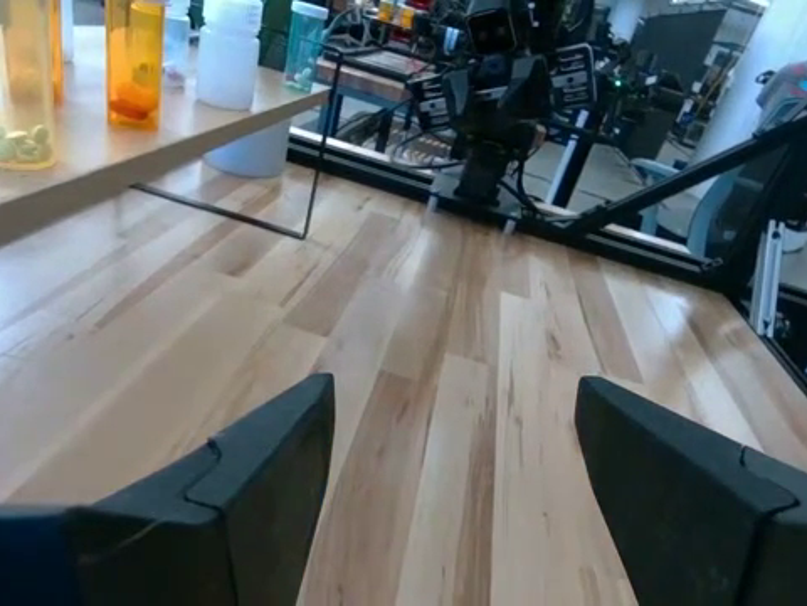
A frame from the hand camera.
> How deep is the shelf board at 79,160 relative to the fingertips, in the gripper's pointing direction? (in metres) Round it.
Roughly 0.11 m ahead of the tips.
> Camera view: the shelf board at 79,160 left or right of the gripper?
Left.
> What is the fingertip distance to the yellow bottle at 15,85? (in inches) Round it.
The yellow bottle at 15,85 is 7 in away.
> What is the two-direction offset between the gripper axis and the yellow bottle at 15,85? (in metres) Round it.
It's 0.14 m to the left and 0.06 m up in the gripper's frame.
